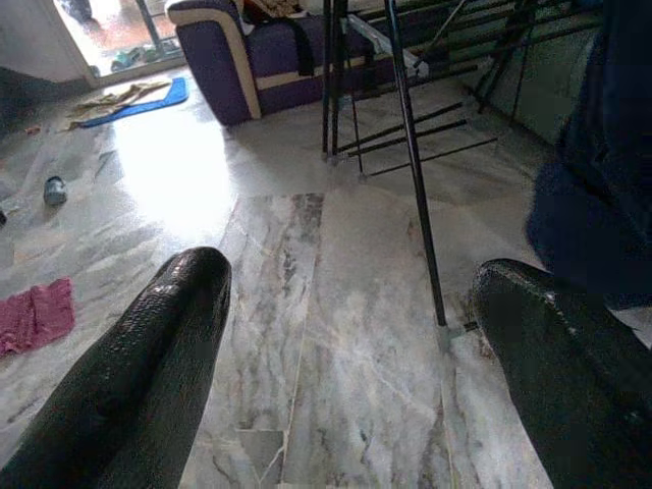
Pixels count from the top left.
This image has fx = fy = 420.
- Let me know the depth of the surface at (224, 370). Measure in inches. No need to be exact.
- Approx. 36 in
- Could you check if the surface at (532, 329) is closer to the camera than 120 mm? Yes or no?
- Yes
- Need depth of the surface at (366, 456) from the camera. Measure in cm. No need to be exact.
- Approx. 74 cm
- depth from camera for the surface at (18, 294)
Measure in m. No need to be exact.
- Approx. 1.16 m
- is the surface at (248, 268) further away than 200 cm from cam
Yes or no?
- No
